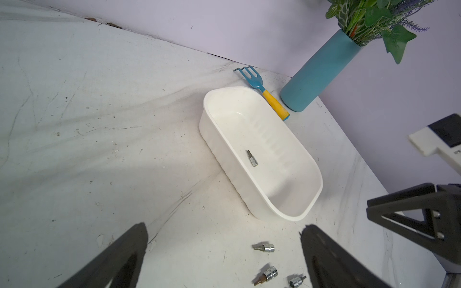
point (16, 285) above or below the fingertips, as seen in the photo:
Below.
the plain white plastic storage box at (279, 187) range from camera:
33 centimeters.
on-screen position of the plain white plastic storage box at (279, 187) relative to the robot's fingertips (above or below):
Above.
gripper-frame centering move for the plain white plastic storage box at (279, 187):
Right by 11 centimeters, down by 14 centimeters.
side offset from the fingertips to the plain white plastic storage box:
Right by 11 centimeters.
